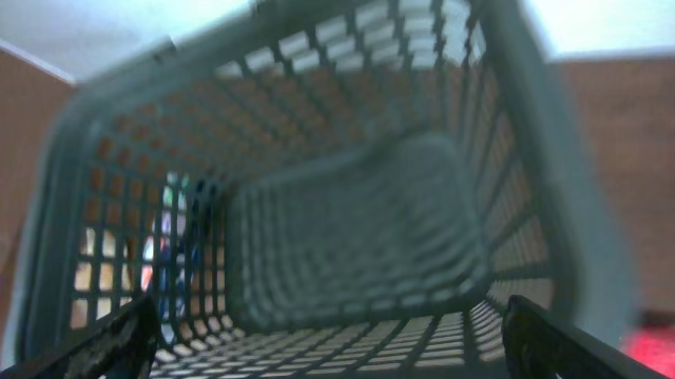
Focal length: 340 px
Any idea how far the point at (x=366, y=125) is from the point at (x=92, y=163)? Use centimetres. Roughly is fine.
Around 31 cm

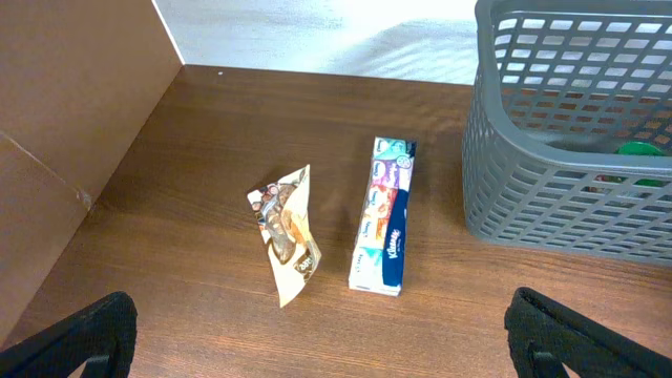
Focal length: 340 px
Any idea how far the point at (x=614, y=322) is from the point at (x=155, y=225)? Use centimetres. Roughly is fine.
Around 73 cm

